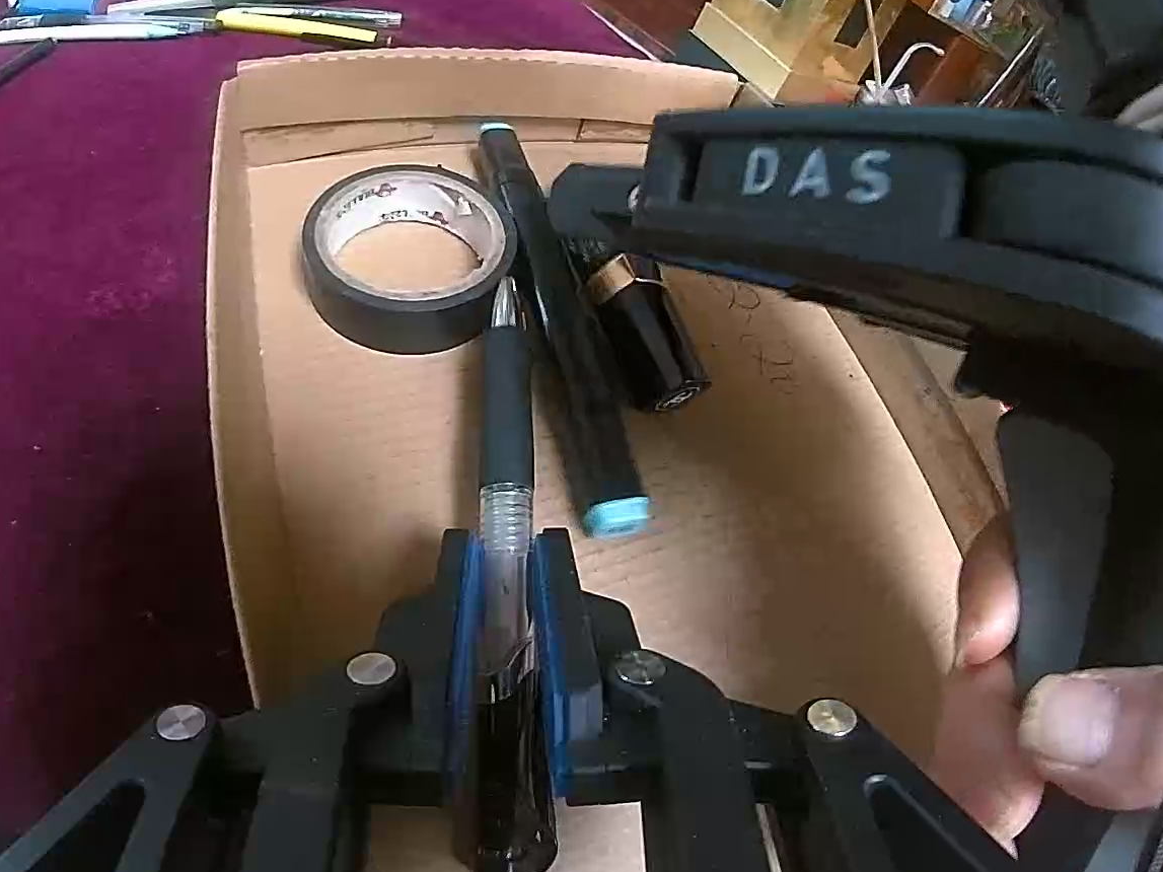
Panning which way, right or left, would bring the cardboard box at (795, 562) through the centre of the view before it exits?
right
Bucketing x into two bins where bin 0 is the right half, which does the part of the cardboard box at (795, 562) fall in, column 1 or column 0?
column 0
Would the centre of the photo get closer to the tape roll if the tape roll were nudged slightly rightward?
yes
